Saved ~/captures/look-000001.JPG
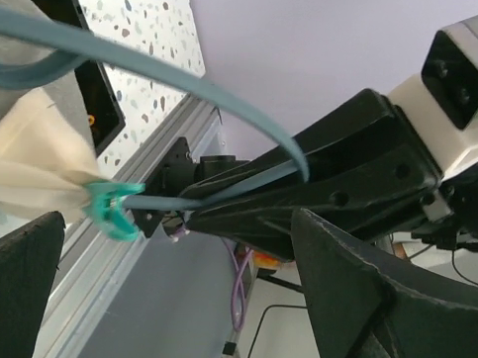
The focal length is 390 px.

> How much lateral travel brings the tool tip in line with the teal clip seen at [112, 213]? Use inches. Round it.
Left: 1 in.
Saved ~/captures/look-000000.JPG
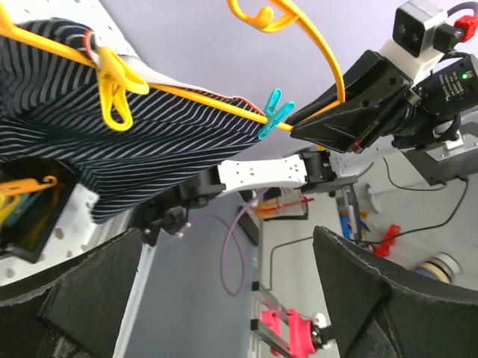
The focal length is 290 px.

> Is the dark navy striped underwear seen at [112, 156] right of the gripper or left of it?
Left.
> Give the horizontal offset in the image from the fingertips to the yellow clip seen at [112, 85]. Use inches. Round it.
Left: 3 in.
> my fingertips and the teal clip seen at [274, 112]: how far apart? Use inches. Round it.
Approx. 7 in.
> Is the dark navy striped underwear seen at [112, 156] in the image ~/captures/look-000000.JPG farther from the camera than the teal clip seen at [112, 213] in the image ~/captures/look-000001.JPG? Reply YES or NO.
YES.
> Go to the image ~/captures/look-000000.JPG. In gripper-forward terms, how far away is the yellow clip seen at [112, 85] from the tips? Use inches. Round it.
Approx. 3 in.
